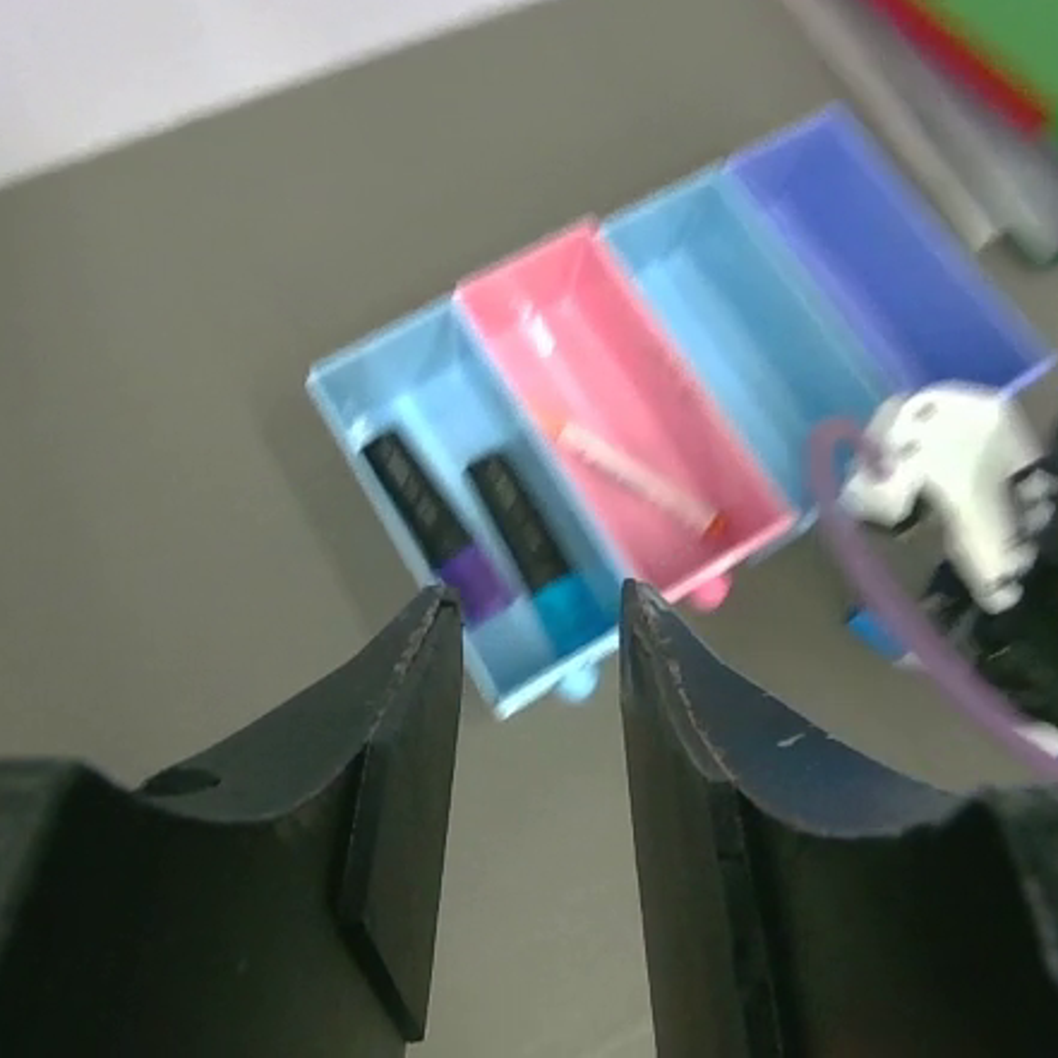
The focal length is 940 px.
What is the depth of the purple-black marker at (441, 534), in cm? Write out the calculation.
Actual size ≈ 10.3 cm
Edges: (376, 436), (493, 612)
Size in pixels = √((493 - 376)² + (612 - 436)²) = 211 px
Distance from the camera = focal length × actual size / size in pixels = 940 × 10.3 / 211 = 45.9 cm
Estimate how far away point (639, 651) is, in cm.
11.4
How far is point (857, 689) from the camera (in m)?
0.456
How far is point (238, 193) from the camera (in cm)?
51.0
